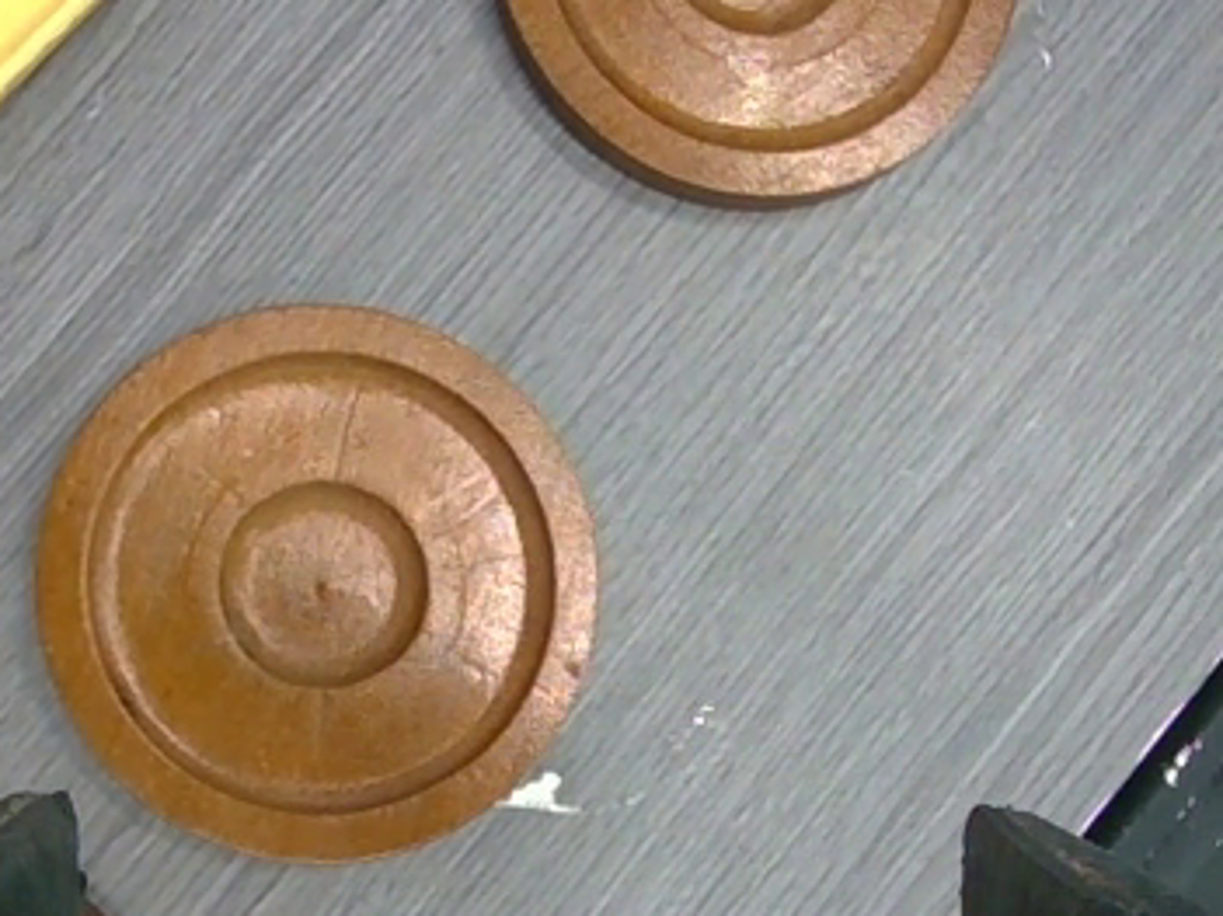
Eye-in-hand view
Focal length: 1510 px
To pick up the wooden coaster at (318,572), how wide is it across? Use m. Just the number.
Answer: 0.108
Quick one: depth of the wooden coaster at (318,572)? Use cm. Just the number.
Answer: 30.1
